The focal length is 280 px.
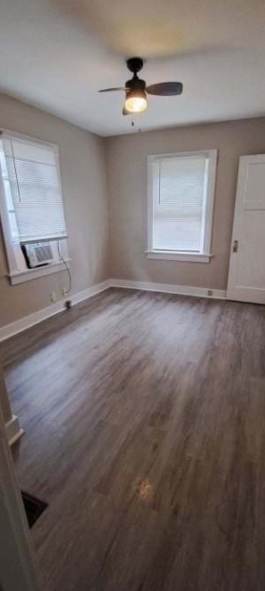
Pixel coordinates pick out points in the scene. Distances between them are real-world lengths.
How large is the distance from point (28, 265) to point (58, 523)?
8.97ft

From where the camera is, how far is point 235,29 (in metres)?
1.98

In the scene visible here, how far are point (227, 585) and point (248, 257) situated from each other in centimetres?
376

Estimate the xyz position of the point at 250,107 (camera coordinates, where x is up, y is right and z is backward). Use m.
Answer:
(2.21, 1.39, -3.43)

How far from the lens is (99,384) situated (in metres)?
2.32

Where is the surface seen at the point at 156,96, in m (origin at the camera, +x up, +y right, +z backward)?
(2.07, 0.26, -3.04)

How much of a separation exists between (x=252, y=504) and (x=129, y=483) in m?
0.63

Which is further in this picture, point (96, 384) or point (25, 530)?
point (96, 384)

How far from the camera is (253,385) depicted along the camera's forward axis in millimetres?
2267

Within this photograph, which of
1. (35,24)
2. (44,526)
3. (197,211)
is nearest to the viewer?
(44,526)

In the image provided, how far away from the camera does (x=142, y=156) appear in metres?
4.56

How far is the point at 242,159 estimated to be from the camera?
3.86 metres

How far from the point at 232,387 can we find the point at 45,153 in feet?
11.2

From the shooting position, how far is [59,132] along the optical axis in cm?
378

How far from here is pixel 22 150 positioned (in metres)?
3.23

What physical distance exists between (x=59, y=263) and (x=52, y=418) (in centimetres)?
244

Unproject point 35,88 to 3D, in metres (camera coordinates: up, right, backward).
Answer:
(2.02, -0.96, -2.84)

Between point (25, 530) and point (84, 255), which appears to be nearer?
point (25, 530)

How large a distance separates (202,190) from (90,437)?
12.3 feet

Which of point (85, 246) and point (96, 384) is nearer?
point (96, 384)

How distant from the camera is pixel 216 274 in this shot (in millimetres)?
4479

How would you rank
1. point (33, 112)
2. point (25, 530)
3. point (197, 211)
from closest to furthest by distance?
point (25, 530) < point (33, 112) < point (197, 211)

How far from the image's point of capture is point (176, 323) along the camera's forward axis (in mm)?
3539
